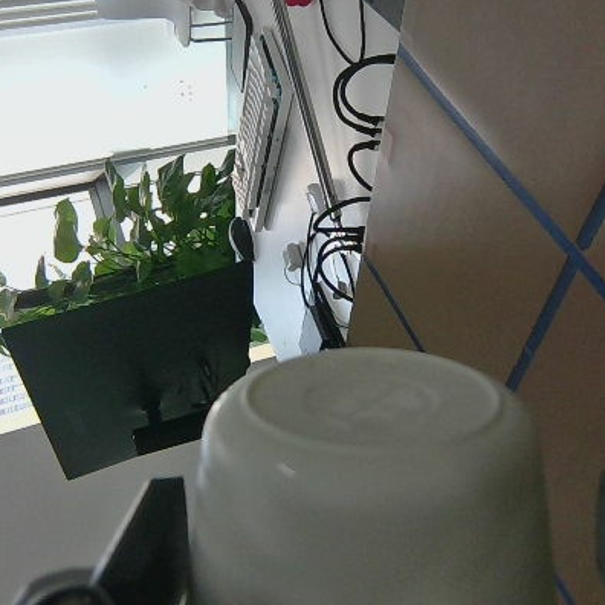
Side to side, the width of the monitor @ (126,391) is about 12.1 in.
